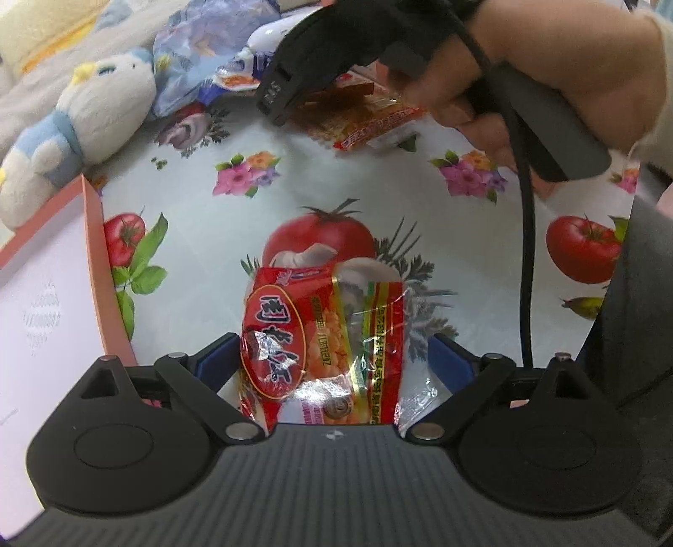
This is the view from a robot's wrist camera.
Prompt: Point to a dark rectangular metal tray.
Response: I can't spot any dark rectangular metal tray.

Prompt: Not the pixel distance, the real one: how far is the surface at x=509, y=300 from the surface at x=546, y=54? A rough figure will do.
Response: 134 millimetres

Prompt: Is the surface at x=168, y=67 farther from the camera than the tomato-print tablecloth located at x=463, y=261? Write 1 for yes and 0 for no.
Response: 1

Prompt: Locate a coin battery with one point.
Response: The camera can't see the coin battery from here.

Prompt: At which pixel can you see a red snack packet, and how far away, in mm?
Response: x=320, y=337, 135 millimetres

